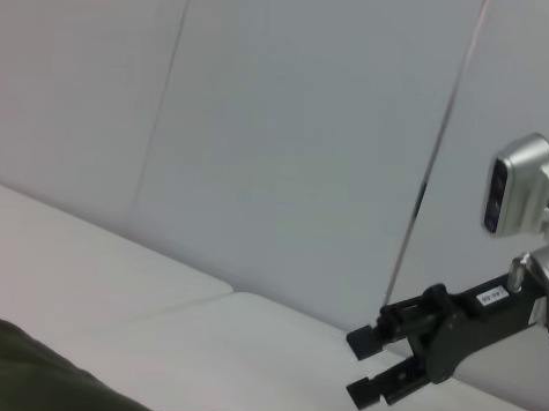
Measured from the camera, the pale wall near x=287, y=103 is 36.2 inches away.
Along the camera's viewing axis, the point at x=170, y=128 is 39.0 inches out.
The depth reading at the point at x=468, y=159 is 32.7 inches.
